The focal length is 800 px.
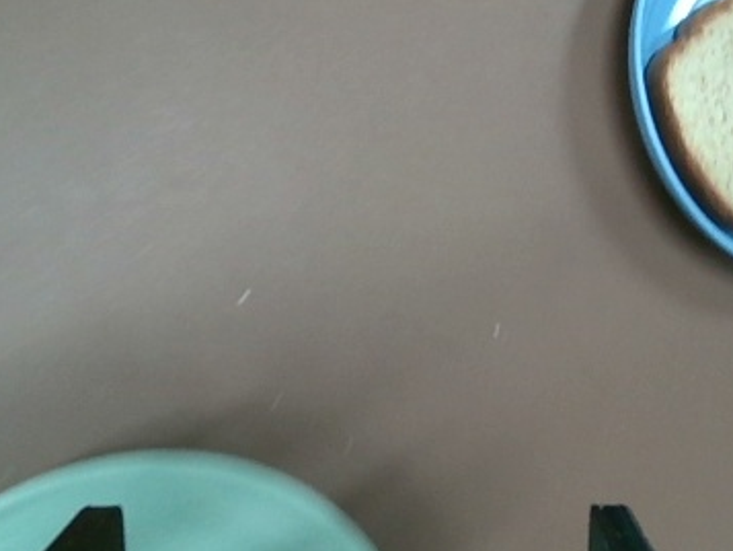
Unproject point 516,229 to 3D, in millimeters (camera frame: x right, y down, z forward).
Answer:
(67, -21, 354)

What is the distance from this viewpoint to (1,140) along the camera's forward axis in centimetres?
29.2

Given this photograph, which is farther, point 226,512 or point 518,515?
point 518,515

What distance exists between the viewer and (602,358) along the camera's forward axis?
1.196 feet

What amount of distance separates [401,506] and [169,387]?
0.106m

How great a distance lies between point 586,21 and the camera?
1.213 ft

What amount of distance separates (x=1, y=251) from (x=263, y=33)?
0.428 ft

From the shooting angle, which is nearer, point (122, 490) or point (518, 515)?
point (122, 490)

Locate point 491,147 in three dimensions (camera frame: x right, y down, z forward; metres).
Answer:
(0.056, -0.058, 0.352)

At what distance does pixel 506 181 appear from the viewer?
1.159ft

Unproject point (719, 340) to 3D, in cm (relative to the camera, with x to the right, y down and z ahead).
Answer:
(17.4, 3.2, 38.5)

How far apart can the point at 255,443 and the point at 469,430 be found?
91 millimetres

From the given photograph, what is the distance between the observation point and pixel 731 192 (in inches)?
13.92

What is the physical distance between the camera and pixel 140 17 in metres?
0.309

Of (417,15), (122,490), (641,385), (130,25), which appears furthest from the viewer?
(641,385)

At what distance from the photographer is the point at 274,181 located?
32.2cm

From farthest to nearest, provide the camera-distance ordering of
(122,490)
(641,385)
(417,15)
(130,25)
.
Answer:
1. (641,385)
2. (417,15)
3. (130,25)
4. (122,490)

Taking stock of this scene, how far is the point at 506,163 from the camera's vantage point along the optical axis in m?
0.354

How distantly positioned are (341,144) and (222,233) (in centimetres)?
6.2

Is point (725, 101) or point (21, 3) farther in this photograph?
point (725, 101)

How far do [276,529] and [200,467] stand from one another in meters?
0.038

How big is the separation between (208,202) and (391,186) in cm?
7.6

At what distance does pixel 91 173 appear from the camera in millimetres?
301
